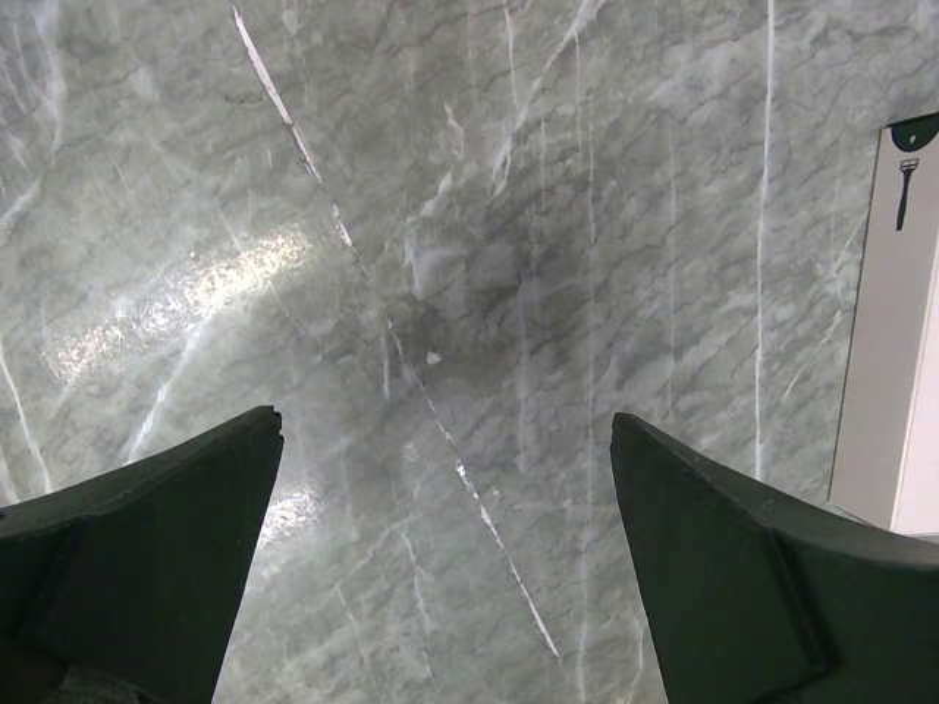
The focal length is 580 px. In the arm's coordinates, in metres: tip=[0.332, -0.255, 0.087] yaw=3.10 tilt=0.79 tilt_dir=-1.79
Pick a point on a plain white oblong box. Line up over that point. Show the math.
Plain white oblong box: pixel (885, 480)
Where the gripper would land: (419, 380)
Error right in the picture ≈ 0.189 m
Error up in the picture ≈ -0.040 m
Picture right, in the arm's axes = (cos(yaw), sin(yaw)) = (cos(3.10), sin(3.10)) = (-0.999, 0.042)
Picture up, in the arm's axes = (-sin(yaw), cos(yaw)) = (-0.042, -0.999)
Move = error right × picture right + error up × picture up = 0.189 × (-0.999, 0.042) + (-0.040) × (-0.042, -0.999) = (-0.187, 0.048) m
Goal = tip + move = (0.332, -0.255) + (-0.187, 0.048) = (0.145, -0.207) m
Distance to move = √((-0.187)² + 0.048²) = 0.193 m
Lined up already (within 0.02 m)? 0.193 ≥ 0.02, so no
